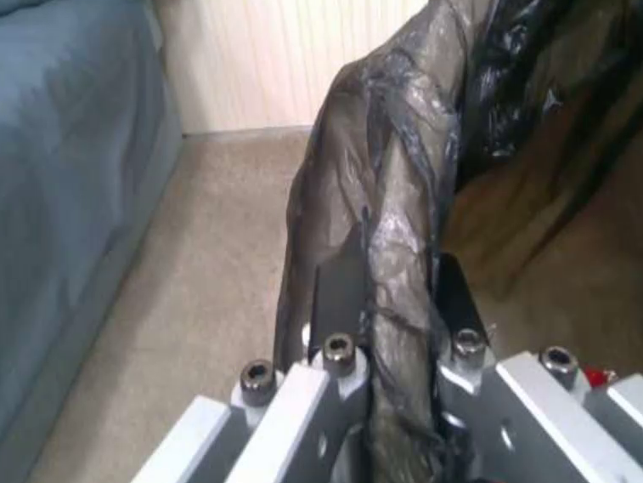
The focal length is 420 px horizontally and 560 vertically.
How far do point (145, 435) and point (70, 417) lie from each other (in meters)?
0.119

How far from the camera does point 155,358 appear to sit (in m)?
0.638

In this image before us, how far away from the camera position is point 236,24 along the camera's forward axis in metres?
0.797

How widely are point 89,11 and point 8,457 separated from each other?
462 millimetres

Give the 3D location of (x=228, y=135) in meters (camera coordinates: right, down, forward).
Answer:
(-0.206, -0.176, 0.938)

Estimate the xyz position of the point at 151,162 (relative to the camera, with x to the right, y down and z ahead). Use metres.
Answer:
(-0.306, -0.106, 0.766)

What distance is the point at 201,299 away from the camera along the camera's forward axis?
0.689 meters

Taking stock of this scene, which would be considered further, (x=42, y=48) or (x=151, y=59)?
(x=151, y=59)

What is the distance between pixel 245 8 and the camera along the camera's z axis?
30.65 inches

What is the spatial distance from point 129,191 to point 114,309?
14.9cm

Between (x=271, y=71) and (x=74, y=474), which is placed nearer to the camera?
(x=74, y=474)

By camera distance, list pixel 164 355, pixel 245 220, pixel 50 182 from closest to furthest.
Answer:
pixel 50 182, pixel 164 355, pixel 245 220

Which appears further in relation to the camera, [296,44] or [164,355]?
[296,44]

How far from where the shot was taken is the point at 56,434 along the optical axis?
0.584m

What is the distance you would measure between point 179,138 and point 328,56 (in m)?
0.348

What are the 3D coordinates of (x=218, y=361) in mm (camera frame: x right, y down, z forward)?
(-149, 131, 617)

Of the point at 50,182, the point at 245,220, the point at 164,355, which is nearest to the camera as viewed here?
the point at 50,182

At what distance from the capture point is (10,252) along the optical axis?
1.533 feet

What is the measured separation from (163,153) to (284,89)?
25.9 cm

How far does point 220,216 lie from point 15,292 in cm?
36.1

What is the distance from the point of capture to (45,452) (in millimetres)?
571

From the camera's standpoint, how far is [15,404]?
472 millimetres

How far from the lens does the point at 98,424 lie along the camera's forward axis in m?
0.586
